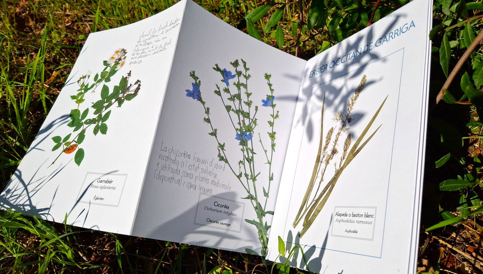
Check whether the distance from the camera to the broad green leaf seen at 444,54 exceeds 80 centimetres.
no
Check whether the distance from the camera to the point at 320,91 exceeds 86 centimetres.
no
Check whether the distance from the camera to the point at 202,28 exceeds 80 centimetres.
no
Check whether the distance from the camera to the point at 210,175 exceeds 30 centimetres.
yes
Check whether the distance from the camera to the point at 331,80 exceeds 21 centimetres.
yes
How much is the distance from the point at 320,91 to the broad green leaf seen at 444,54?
About 13.7 centimetres apart.
